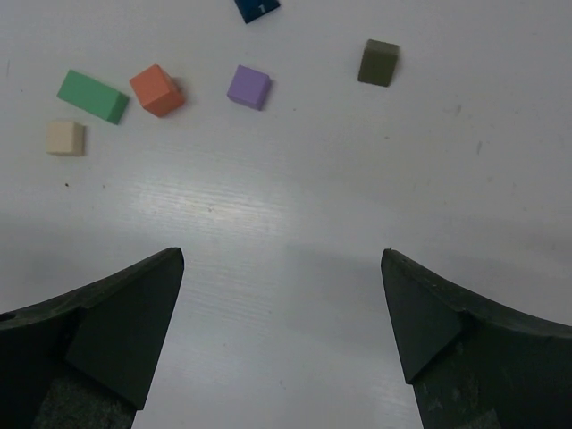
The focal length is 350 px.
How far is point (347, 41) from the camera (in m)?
0.316
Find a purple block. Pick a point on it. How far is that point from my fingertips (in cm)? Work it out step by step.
Where the fingertips would meet: at (280, 257), depth ~ 14.9 cm
Purple block: at (248, 87), depth ~ 30.8 cm
Ahead = object depth - fingertip depth = 30.8 - 14.9 = 15.9 cm
Right of the fingertips ~ -3.4 cm
Down from the fingertips ~ -12.9 cm
Straight-line distance = sqrt(ahead**2 + right**2 + down**2) = sqrt(15.9**2 + (-3.4)**2 + (-12.9)**2) = 20.8 cm
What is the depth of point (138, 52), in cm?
33.7
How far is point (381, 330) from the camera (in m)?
0.301
